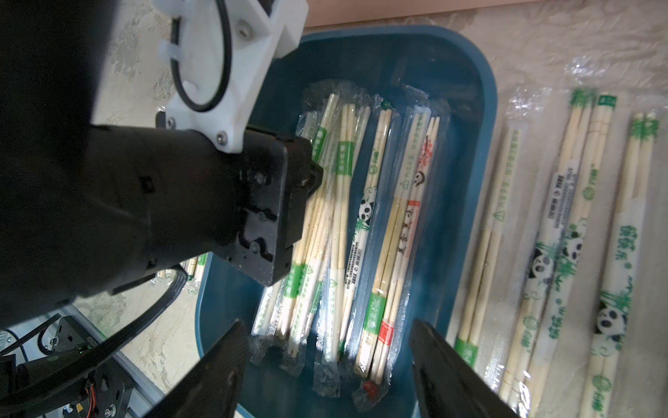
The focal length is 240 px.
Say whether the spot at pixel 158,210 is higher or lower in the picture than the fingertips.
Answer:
In the picture, the spot at pixel 158,210 appears higher than the fingertips.
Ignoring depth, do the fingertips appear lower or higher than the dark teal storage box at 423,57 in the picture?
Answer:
In the picture, the fingertips appear lower than the dark teal storage box at 423,57.
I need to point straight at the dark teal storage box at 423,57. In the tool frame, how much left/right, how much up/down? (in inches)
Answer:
It's 2.3 in right and 4.0 in up in the gripper's frame.
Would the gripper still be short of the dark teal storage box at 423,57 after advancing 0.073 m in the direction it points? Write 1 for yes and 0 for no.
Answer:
1
